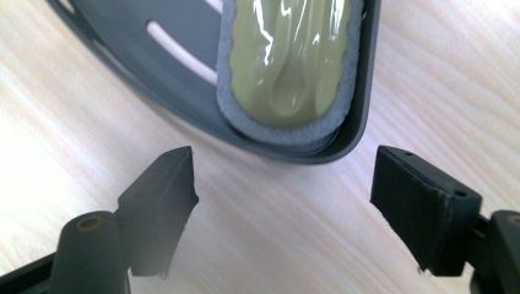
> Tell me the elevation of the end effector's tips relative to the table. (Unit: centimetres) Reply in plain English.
The tips are 6.5 cm up.
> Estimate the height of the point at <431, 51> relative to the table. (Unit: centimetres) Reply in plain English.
It's 0.0 cm up.
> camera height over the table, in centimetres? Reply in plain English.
It's 17.7 cm up.
